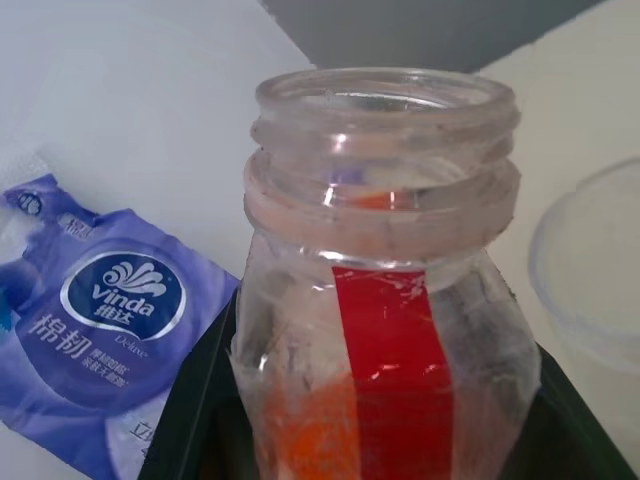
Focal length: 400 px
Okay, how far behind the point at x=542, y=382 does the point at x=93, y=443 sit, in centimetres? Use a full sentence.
Along the optical axis, the point at x=93, y=443 is offset behind the point at x=542, y=382 by 29.1 centimeters.
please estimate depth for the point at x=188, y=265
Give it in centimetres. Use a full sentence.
In camera coordinates, the point at x=188, y=265 has a depth of 44.4 centimeters.
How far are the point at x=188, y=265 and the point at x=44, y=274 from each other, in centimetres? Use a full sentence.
A straight line from the point at x=188, y=265 to the point at x=44, y=274 would be 14.6 centimeters long.
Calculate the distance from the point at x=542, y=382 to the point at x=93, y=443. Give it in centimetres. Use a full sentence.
A straight line from the point at x=542, y=382 to the point at x=93, y=443 would be 41.6 centimeters long.
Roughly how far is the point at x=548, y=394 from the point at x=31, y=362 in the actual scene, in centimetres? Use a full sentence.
As the crow flies, the point at x=548, y=394 to the point at x=31, y=362 is 43.9 centimeters.
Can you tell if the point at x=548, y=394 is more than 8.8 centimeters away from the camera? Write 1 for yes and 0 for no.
0
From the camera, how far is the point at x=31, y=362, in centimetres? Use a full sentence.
The point at x=31, y=362 lies at roughly 36.6 centimeters from the camera.
